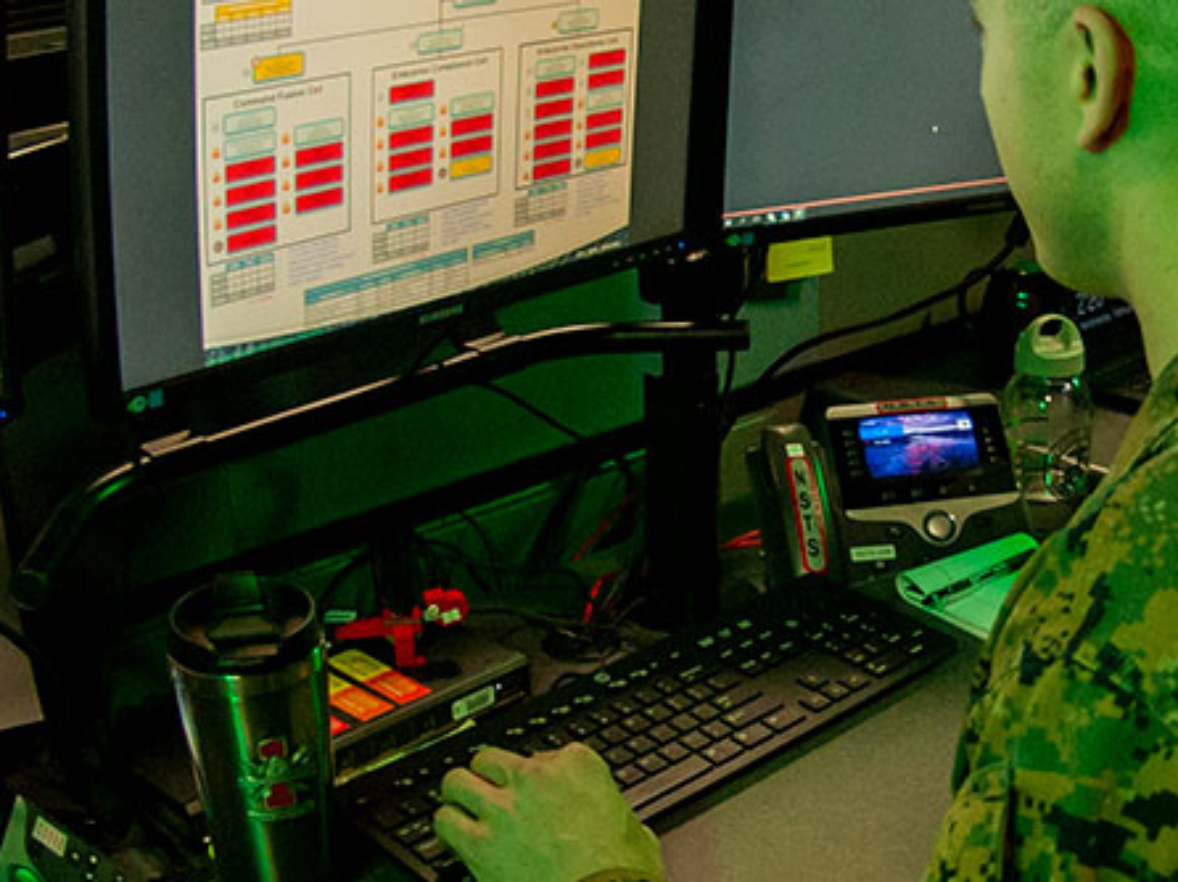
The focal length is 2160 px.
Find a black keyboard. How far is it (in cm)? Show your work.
Pixel: (674, 716)
Edges: (365, 825), (933, 627)
Span in pixels = √((933 - 365)² + (825 - 627)²) = 602 px
True span ≈ 40.0 cm
Distance = focal length × true span / span in pixels = 2160 × 40.0 / 602 = 143.5 cm
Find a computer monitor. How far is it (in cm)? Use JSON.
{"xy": [379, 101], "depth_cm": 145.7}
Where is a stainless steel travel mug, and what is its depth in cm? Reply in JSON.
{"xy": [260, 743], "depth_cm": 120.5}
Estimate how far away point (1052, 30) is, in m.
1.103
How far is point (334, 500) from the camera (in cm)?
164.7
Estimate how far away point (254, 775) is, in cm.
120.6
